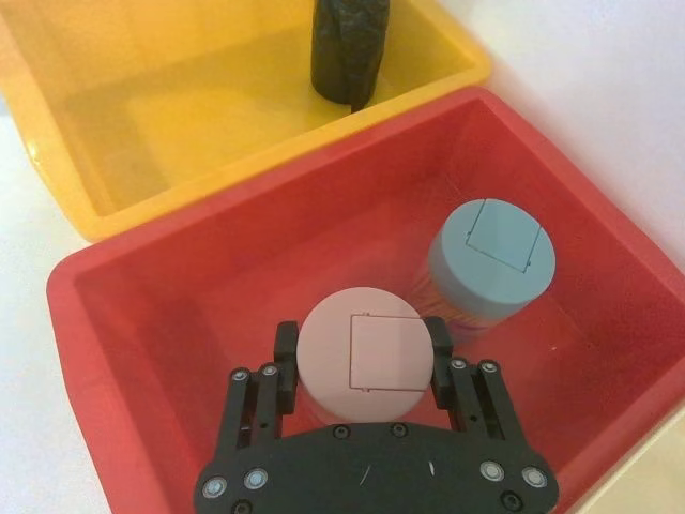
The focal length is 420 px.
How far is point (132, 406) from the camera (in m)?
0.152
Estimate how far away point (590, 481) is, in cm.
14.3
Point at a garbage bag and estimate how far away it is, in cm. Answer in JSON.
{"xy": [350, 27], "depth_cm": 24.9}
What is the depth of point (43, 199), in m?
0.257
